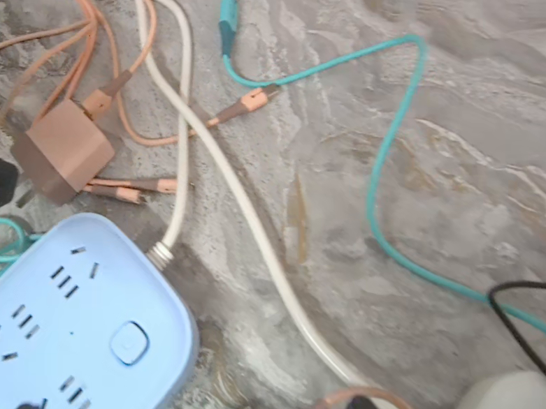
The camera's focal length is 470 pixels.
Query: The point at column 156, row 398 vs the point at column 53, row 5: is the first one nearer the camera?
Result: Yes
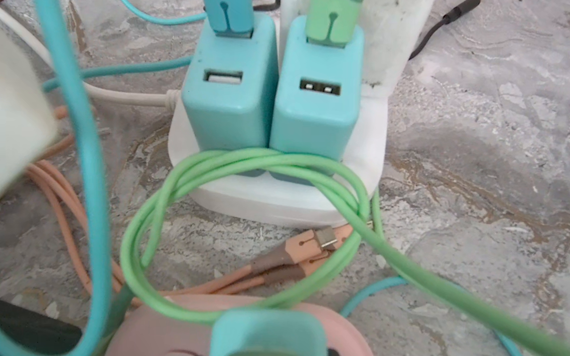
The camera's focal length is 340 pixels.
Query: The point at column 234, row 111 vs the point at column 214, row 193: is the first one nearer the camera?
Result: Yes
